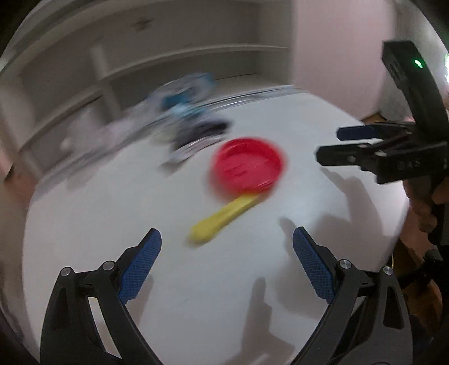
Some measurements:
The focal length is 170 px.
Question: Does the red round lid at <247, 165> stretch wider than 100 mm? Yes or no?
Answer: No

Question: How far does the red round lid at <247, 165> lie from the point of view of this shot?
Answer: About 205 mm

